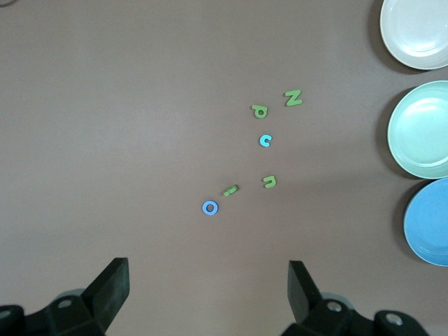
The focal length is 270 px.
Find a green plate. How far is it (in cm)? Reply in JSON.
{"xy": [417, 131], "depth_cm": 56.8}
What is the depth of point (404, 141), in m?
0.571
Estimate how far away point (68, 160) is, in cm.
60.1
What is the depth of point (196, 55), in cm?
56.6
